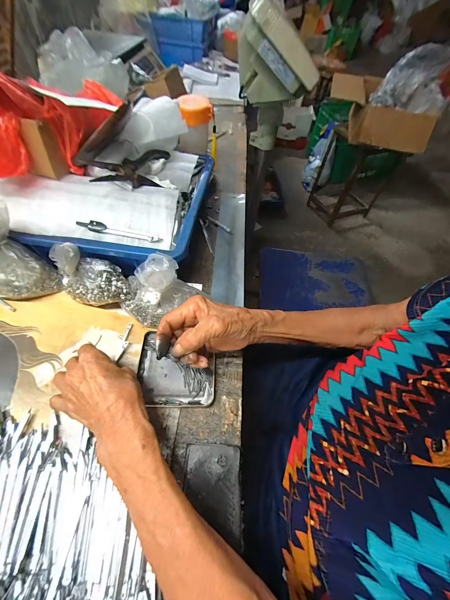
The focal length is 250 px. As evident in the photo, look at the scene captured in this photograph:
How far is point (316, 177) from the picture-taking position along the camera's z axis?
1661 millimetres

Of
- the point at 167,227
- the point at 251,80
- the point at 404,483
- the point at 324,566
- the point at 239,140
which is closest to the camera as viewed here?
the point at 404,483

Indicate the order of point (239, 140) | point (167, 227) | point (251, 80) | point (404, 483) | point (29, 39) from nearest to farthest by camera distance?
point (404, 483), point (167, 227), point (251, 80), point (239, 140), point (29, 39)

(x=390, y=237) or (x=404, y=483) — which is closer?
(x=404, y=483)

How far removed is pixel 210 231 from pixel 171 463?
37.6 cm

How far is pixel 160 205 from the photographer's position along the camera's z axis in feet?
1.17

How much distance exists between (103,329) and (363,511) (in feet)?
1.15

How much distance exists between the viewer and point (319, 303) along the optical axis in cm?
105.9

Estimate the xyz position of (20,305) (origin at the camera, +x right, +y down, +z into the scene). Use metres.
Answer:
(-0.300, 0.008, 0.361)

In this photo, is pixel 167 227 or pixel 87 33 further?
pixel 87 33

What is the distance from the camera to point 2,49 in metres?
1.10

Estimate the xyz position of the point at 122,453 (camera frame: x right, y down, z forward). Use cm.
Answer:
(-8.3, 12.5, 19.9)

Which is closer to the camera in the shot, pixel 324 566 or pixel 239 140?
pixel 324 566

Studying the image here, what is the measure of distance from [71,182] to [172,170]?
15.8 cm

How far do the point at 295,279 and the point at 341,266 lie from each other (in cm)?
24.1

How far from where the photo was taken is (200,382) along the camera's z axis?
0.31 metres

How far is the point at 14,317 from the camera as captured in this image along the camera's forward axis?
34.9 centimetres

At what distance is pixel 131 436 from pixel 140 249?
0.23 metres

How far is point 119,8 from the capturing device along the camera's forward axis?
1209mm

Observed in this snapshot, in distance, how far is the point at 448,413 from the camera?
0.19m

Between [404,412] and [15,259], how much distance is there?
0.49 metres

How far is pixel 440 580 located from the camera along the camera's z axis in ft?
0.47

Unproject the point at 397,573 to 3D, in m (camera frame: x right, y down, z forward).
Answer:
(0.111, 0.176, 0.158)
